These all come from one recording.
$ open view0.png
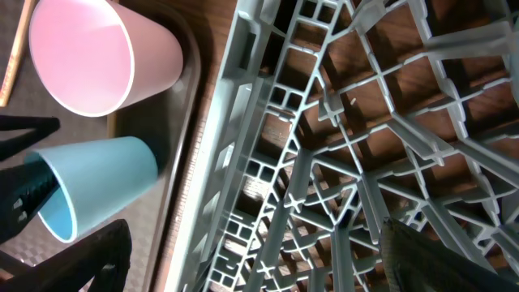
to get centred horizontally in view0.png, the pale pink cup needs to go right.
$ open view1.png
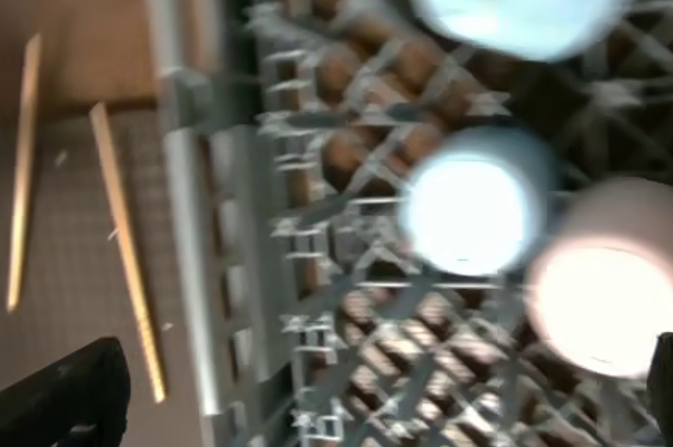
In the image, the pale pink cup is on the right.
